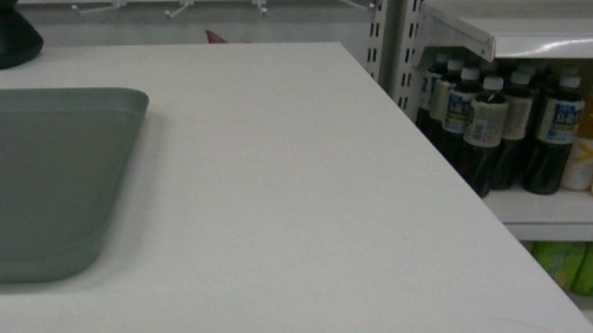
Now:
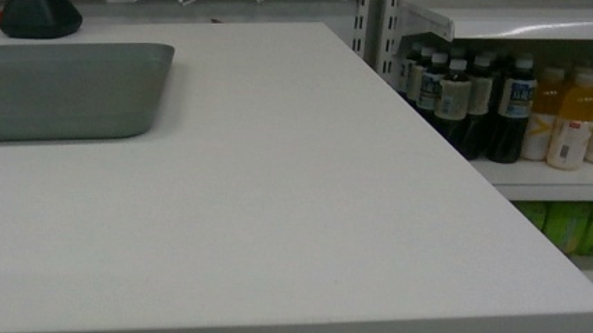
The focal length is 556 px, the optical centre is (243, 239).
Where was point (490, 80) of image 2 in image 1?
[529, 101]
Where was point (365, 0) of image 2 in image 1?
[383, 5]
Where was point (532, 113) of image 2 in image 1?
[577, 138]
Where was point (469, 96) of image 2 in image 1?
[505, 119]
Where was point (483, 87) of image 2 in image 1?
[521, 109]
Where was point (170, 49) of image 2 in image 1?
[143, 96]
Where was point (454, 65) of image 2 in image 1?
[488, 84]
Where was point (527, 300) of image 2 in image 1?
out of view
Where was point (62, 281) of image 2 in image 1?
out of view
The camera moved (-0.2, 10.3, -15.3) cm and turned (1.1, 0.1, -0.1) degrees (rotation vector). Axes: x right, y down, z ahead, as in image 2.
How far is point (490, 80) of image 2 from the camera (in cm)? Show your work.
Same point in image 1: (529, 101)
Lens distortion: small
With the camera's turn undone = (529, 101) rotated by (-1.1, -0.1, 0.1) degrees = (527, 113)
Shift in x = 527 − 490 = 37 px
Pixels from centre = 527 − 243 = 284 px
Depth = (focal length × move right − pixels from centre × move ahead) / shift = (556 × (-0.2) − 284 × (-15.3)) / 37 = (-111.2 − (-4345.2)) / 37 = 4234 / 37 = 114.4 cm
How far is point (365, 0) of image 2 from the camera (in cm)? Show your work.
Same point in image 1: (383, 5)
Lens distortion: small
With the camera's turn undone = (383, 5) rotated by (-1.1, -0.1, 0.1) degrees = (381, 18)
Shift in y = 18 − 0 = 18 px
Pixels from centre = 18 − 239 = -221 px
Depth = (focal length × move down − pixels from centre × move ahead) / shift = (556 × 10.3 − (-221) × (-15.3)) / 18 = (5726.8 − 3381.3) / 18 = 2345.5 / 18 = 130.3 cm
